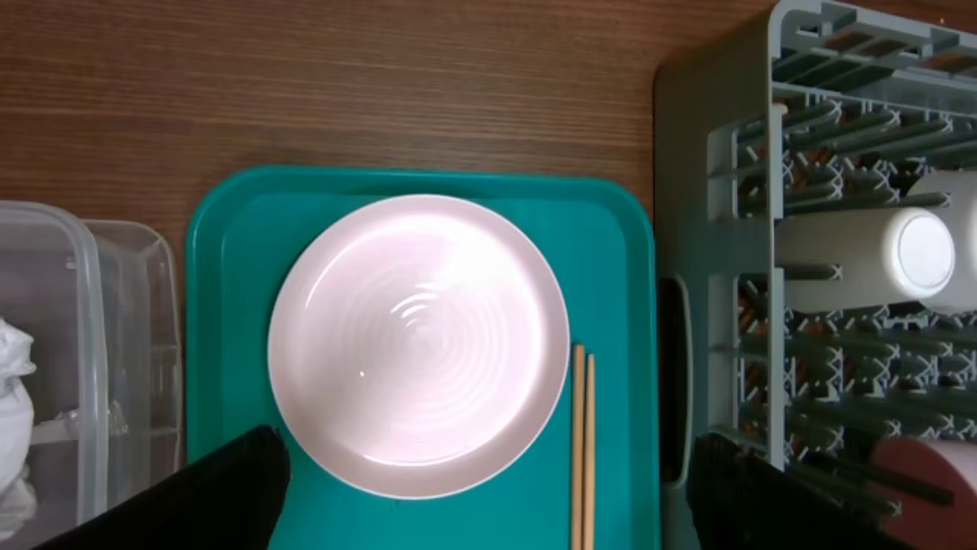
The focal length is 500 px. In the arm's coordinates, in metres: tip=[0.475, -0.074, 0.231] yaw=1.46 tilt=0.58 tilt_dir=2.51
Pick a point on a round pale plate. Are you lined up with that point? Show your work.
Round pale plate: at (419, 336)
Spot straight below the gripper: (376, 342)
Error right in the picture ≈ 0.028 m
Error up in the picture ≈ 0.003 m
Picture right, in the arm's axes = (cos(yaw), sin(yaw)) = (cos(1.46), sin(1.46)) = (0.111, 0.994)
Picture up, in the arm's axes = (-sin(yaw), cos(yaw)) = (-0.994, 0.111)
Move = error right × picture right + error up × picture up = 0.028 × (0.111, 0.994) + 0.003 × (-0.994, 0.111) = (0.000, 0.028) m
New position = tip + move = (0.475, -0.074) + (0.000, 0.028) = (0.475, -0.046) m
Length of the move = √(0.000² + 0.028²) = 0.028 m
Lined up (within 0.02 m)? 0.028 ≥ 0.02, so no
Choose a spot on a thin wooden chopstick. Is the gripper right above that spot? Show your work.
Thin wooden chopstick: at (577, 349)
Spot straight below the gripper: (376, 342)
Error right in the picture ≈ 0.140 m
Error up in the picture ≈ -0.008 m
Picture right, in the arm's axes = (cos(yaw), sin(yaw)) = (cos(1.46), sin(1.46)) = (0.111, 0.994)
Picture up, in the arm's axes = (-sin(yaw), cos(yaw)) = (-0.994, 0.111)
Move = error right × picture right + error up × picture up = 0.140 × (0.111, 0.994) + (-0.008) × (-0.994, 0.111) = (0.023, 0.138) m
New position = tip + move = (0.475, -0.074) + (0.023, 0.138) = (0.498, 0.064) m
Length of the move = √(0.023² + 0.138²) = 0.140 m
Lined up (within 0.02 m)? 0.140 ≥ 0.02, so no
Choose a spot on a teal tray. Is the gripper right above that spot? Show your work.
Teal tray: at (277, 205)
Spot straight below the gripper: (376, 342)
Error right in the picture ≈ -0.060 m
Error up in the picture ≈ 0.083 m
Picture right, in the arm's axes = (cos(yaw), sin(yaw)) = (cos(1.46), sin(1.46)) = (0.111, 0.994)
Picture up, in the arm's axes = (-sin(yaw), cos(yaw)) = (-0.994, 0.111)
Move = error right × picture right + error up × picture up = -0.060 × (0.111, 0.994) + 0.083 × (-0.994, 0.111) = (-0.089, -0.050) m
New position = tip + move = (0.475, -0.074) + (-0.089, -0.050) = (0.386, -0.124) m
Length of the move = √((-0.089)² + (-0.050)²) = 0.102 m
Lined up (within 0.02 m)? 0.102 ≥ 0.02, so no
